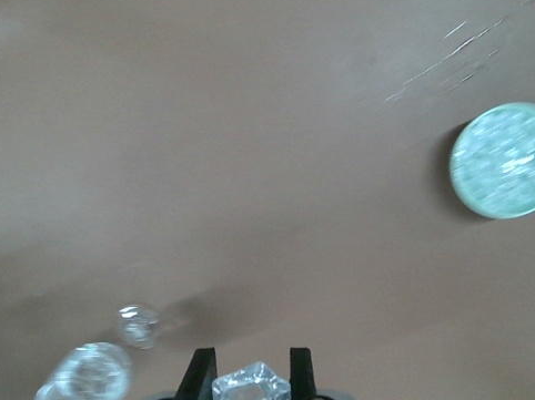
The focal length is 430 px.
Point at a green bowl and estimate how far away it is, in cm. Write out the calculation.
Position in the image: (513, 153)
Edge pixels: (493, 108), (529, 213)
Size in the image = √((529 - 493)² + (213 - 108)²) = 111 px
Real size ≈ 13.5 cm
Depth = focal length · real size / size in the image = 430 · 13.5 / 111 = 52.3 cm
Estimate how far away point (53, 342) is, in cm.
63.5
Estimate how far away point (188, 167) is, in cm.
58.0
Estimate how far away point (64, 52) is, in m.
0.563
